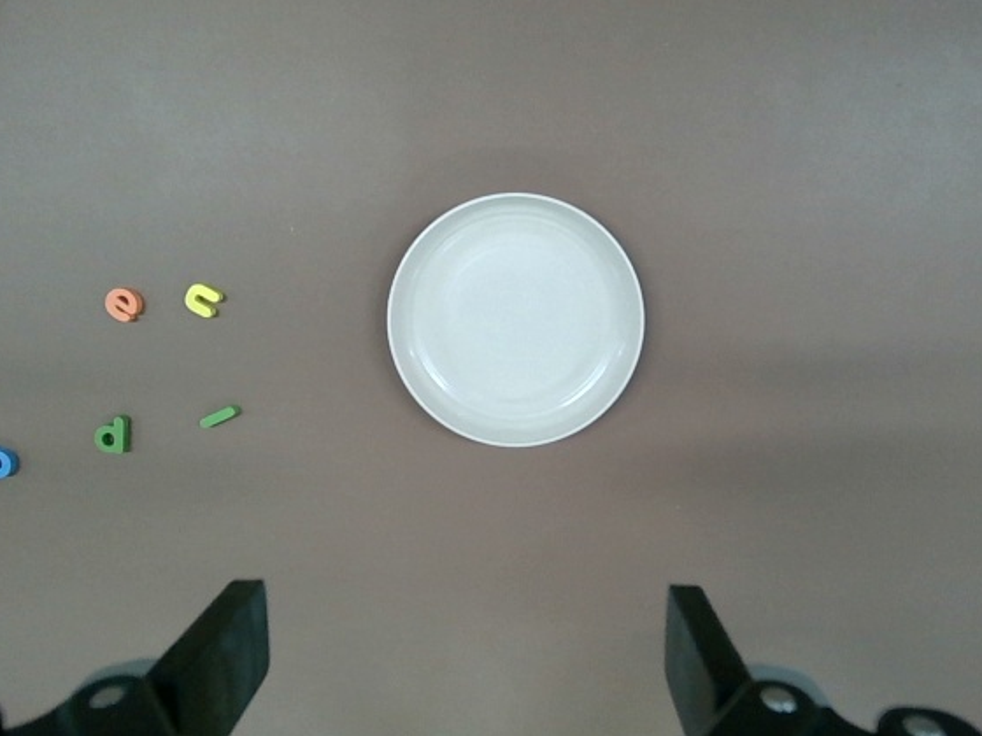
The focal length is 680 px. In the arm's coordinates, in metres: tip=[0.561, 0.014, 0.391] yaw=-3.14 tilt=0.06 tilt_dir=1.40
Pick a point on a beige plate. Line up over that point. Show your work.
Beige plate: pixel (514, 318)
Spot straight below the gripper: (504, 344)
Offset right in the picture ≈ 0.008 m
Offset up in the picture ≈ 0.021 m
Picture right, in the arm's axes = (cos(yaw), sin(yaw)) = (cos(-3.14), sin(-3.14)) = (-1.000, -0.002)
Picture up, in the arm's axes = (-sin(yaw), cos(yaw)) = (0.002, -1.000)
Move = offset right × picture right + offset up × picture up = 0.008 × (-1.000, -0.002) + 0.021 × (0.002, -1.000) = (-0.008, -0.021) m
Target = tip + move = (0.561, 0.014) + (-0.008, -0.021) = (0.553, -0.007) m
Distance to move = √((-0.008)² + (-0.021)²) = 0.022 m
Already lined up (within 0.02 m)? 0.022 ≥ 0.02, so no
